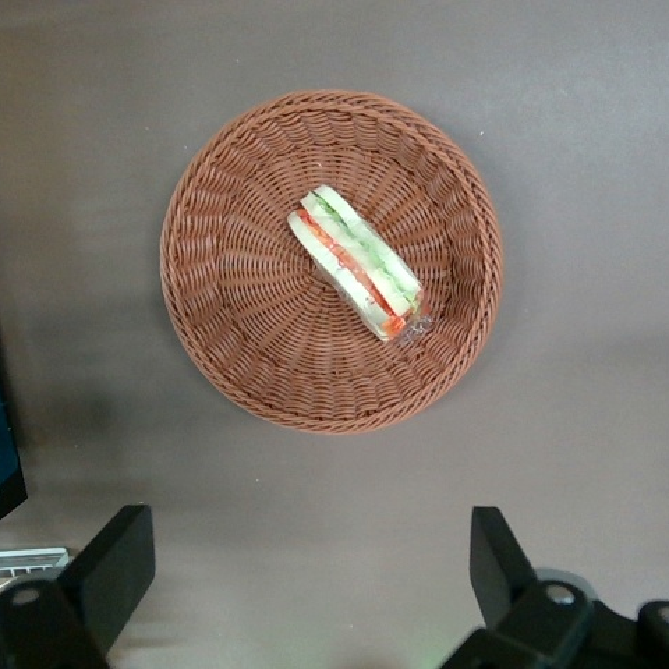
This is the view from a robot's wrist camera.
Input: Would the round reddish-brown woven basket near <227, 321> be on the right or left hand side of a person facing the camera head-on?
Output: Right
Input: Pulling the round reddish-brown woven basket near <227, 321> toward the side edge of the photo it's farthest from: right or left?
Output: Right
